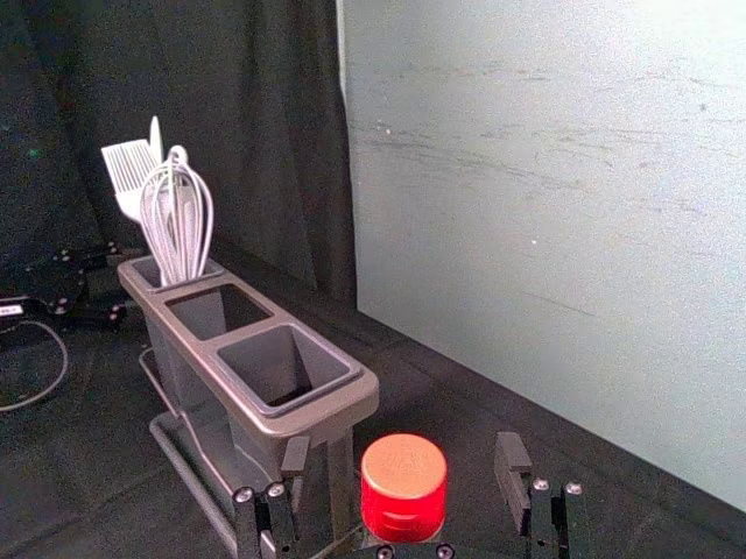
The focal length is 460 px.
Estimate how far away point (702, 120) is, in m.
0.519
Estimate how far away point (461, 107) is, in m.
0.744
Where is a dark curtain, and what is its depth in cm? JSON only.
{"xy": [268, 141], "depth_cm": 92.8}
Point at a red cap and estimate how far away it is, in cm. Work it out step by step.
Location: (403, 486)
Opposite edges: (361, 488), (447, 488)
Size in pixels = 447 - 361 = 86 px
Real size ≈ 2.8 cm
Distance = focal length · real size / size in pixels = 460 · 2.8 / 86 = 15.0 cm
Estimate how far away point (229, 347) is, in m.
0.237
